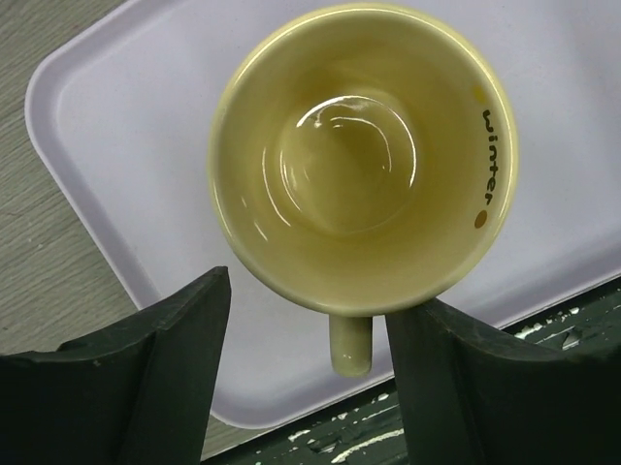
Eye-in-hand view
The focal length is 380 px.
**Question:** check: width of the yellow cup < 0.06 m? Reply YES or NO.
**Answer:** NO.

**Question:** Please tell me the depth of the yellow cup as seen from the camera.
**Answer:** It's roughly 0.16 m from the lens.

